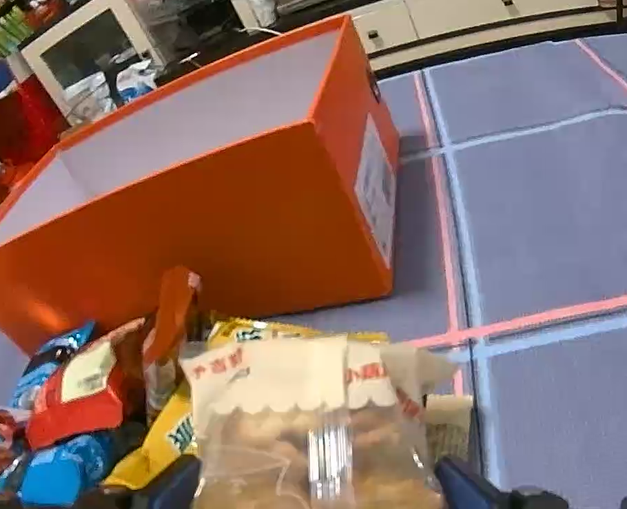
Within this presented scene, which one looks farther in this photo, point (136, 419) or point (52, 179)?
point (52, 179)

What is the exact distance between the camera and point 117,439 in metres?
0.202

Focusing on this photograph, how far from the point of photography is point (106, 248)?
0.259 metres

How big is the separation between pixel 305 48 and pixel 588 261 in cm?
22.0

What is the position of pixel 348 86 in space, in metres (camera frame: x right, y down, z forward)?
(0.019, -0.091, 0.267)

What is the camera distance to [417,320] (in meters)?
0.237

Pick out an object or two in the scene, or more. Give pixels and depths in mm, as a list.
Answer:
- orange box (193, 214): 237 mm

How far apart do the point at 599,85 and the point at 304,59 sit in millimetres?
224

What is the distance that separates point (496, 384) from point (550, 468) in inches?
1.74

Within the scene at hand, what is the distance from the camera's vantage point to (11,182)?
167.1cm

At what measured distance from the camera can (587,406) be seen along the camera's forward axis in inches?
6.65

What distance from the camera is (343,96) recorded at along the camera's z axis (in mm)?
251

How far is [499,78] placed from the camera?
0.400 metres

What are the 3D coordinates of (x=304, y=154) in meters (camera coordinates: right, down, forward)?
(-0.004, -0.041, 0.210)

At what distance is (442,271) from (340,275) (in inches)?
2.06

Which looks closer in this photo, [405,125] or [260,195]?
[260,195]

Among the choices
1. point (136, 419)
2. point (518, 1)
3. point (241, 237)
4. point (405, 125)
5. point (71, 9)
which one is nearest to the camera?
point (136, 419)

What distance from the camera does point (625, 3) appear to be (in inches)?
44.73
